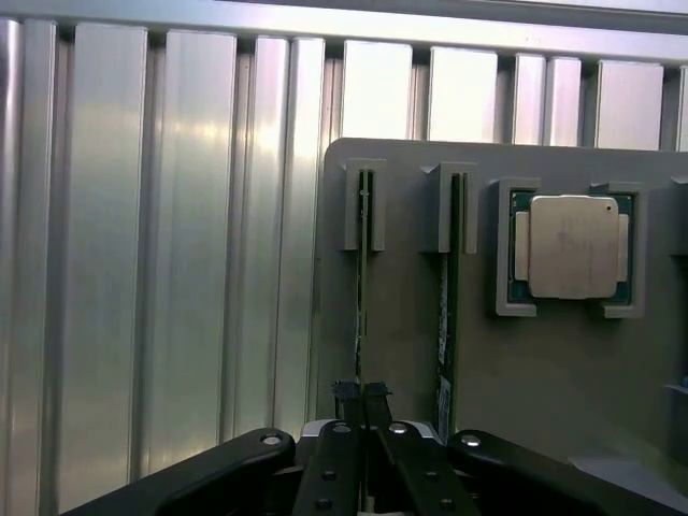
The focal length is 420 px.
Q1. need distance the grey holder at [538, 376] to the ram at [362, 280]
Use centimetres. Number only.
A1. 9.4

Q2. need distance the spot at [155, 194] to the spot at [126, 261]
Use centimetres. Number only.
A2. 3.3

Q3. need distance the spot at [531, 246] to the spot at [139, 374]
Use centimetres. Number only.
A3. 18.1

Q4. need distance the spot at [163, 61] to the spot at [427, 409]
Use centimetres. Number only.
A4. 19.7

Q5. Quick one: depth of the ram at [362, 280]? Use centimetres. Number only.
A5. 17.0

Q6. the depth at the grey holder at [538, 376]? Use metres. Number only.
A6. 0.190

